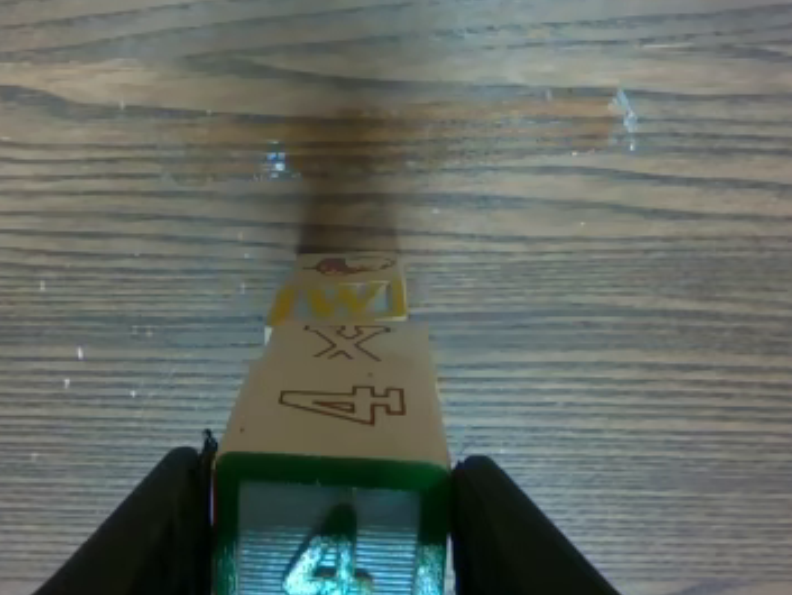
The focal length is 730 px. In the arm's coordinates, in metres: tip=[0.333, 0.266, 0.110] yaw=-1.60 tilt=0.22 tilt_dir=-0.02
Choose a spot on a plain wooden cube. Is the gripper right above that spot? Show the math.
Plain wooden cube: at (344, 286)
Spot straight below the gripper: (348, 491)
Offset right in the image ~ -0.002 m
Offset up in the image ~ 0.003 m
Image right, in the arm's axes = (cos(yaw), sin(yaw)) = (cos(-1.60), sin(-1.60)) = (-0.029, -1.000)
Image up, in the arm's axes = (-sin(yaw), cos(yaw)) = (1.000, -0.029)
Move = offset right * image right + offset up * image up = -0.002 * (-0.029, -1.000) + 0.003 * (1.000, -0.029) = (0.003, 0.002) m
Target = tip + move = (0.333, 0.266) + (0.003, 0.002) = (0.336, 0.268) m
Distance to move = sqrt(0.003**2 + 0.002**2) = 0.004 m
Lined up (within 0.02 m)? 0.004 < 0.02, so yes
